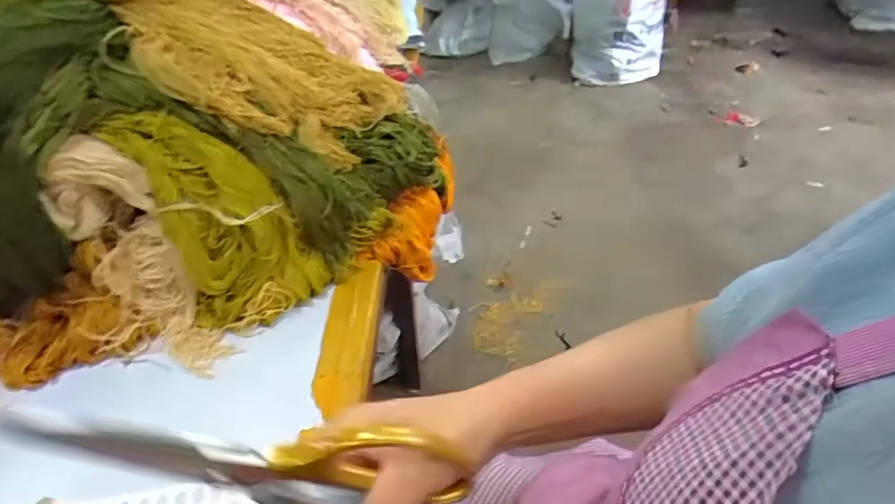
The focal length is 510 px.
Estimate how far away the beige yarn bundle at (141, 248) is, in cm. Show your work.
Opposite edges: (62, 145), (211, 373)
Physical size ~ 24.1 cm
Size in the image = sqrt((211 - 62)**2 + (373 - 145)**2) = 272 px
Depth = focal length * physical size / size in the image = 510 * 24.1 / 272 = 45.2 cm
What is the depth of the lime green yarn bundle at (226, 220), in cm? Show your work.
Opposite edges: (146, 110), (267, 325)
Physical size ~ 22.8 cm
Size in the image = sqrt((267 - 146)**2 + (325 - 110)**2) = 247 px
Depth = focal length * physical size / size in the image = 510 * 22.8 / 247 = 47.1 cm
